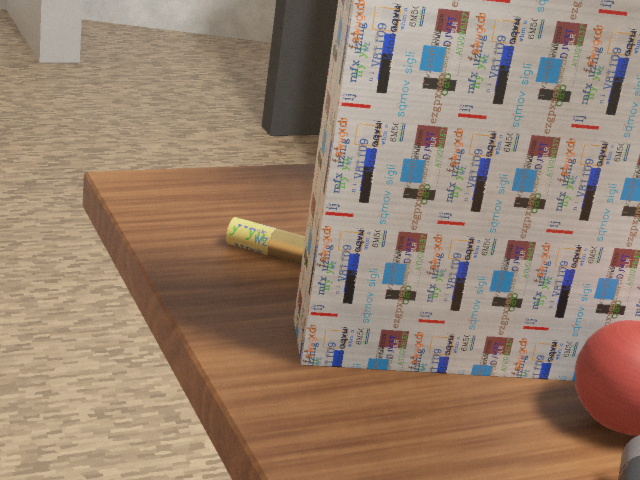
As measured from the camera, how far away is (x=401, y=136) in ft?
1.910

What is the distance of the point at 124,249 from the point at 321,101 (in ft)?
8.784

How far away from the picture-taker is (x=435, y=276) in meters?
0.620

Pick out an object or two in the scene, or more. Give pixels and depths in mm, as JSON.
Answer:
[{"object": "battery", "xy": [265, 240], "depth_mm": 744}]

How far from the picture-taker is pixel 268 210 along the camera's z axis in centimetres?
81.9

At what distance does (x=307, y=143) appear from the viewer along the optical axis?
11.038 ft

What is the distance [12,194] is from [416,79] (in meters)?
2.351

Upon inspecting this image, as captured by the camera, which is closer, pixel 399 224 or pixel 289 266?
pixel 399 224

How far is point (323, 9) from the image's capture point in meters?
3.260

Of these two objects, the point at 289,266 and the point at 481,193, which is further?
the point at 289,266

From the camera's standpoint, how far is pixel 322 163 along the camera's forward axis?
61.2 cm

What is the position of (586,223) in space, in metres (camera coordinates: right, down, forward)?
(0.142, -0.009, 0.615)

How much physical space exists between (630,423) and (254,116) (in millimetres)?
2980

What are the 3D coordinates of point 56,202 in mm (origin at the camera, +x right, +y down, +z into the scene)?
(-634, -90, 2776)

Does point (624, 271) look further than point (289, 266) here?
No

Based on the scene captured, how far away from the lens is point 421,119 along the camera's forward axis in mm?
579

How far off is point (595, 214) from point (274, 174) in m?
0.325

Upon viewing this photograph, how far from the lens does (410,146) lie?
1.919 feet
